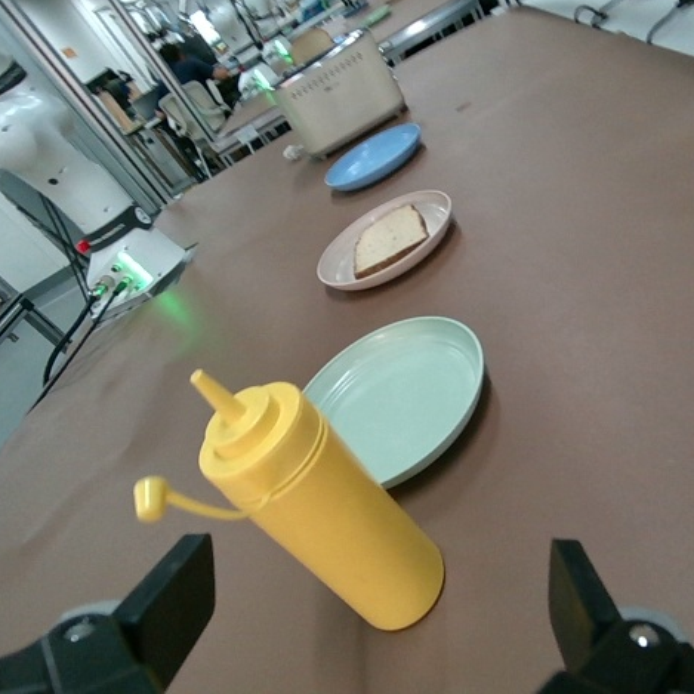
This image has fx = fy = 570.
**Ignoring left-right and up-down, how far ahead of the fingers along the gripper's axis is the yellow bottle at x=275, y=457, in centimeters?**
10.2

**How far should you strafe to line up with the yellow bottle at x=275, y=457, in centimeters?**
left: 5.7

